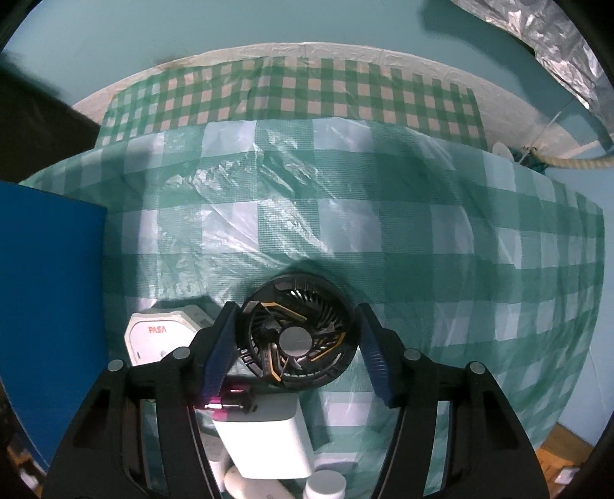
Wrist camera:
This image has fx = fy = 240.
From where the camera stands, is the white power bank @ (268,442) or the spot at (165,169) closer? the white power bank @ (268,442)
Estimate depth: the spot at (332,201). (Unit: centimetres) 13.0 cm
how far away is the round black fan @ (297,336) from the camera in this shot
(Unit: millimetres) 99 mm
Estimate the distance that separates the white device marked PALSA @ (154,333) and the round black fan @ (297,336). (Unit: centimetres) 8.5 cm
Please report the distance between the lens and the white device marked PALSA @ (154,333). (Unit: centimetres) 11.0 cm
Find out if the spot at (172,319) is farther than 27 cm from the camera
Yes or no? no
